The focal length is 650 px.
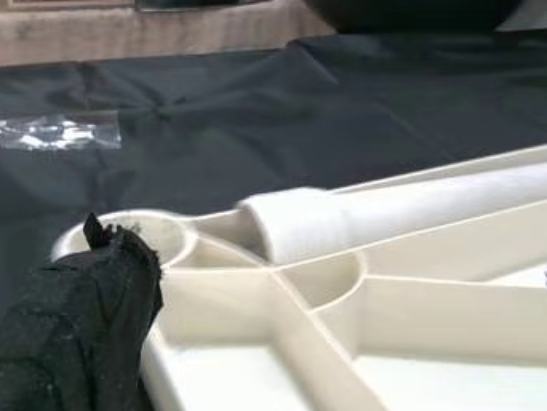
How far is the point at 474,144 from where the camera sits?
0.417 m

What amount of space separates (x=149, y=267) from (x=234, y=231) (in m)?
0.154

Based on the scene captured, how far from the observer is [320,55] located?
24.81 inches

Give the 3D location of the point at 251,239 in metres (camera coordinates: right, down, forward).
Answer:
(-0.008, 0.013, 0.260)

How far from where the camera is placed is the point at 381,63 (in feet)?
2.003

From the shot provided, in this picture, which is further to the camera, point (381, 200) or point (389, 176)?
point (389, 176)

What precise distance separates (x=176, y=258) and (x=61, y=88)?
360 mm

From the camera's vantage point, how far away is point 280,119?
0.469 meters

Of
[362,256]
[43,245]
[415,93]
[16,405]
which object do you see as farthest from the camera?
[415,93]

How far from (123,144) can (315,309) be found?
9.89 inches

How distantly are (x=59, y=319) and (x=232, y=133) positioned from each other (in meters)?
0.373

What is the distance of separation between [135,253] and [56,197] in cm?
27.3

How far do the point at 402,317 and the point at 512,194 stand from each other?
10.7 cm

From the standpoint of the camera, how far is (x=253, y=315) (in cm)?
22.5

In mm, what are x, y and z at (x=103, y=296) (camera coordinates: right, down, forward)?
(-22, 12, 85)

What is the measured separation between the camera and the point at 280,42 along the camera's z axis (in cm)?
95.2

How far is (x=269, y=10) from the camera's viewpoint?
0.932 metres

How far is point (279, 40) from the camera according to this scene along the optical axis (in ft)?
3.120

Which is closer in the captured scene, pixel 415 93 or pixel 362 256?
pixel 362 256

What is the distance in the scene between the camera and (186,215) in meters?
0.339

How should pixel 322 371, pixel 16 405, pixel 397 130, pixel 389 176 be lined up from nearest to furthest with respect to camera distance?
pixel 16 405, pixel 322 371, pixel 389 176, pixel 397 130

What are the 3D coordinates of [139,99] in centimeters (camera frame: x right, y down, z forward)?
(-10.3, -8.3, 51.3)

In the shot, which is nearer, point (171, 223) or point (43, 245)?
point (171, 223)
